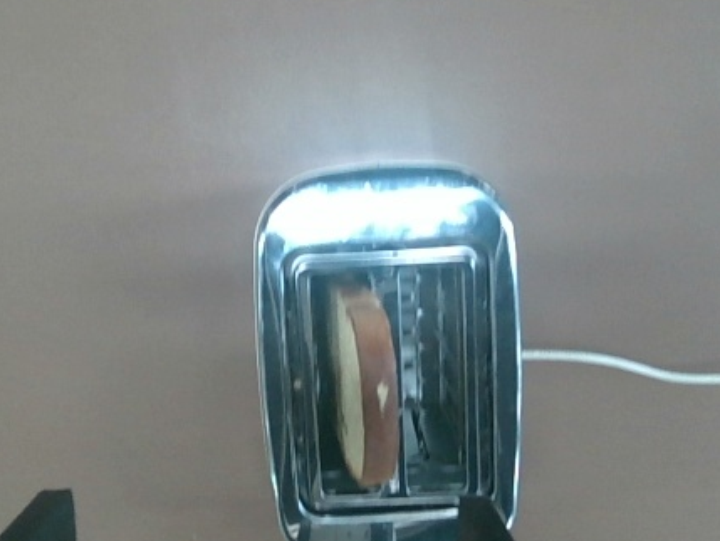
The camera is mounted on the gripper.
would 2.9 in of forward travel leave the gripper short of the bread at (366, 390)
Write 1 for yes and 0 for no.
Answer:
1
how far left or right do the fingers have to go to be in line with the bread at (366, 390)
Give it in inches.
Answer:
right: 1.5 in
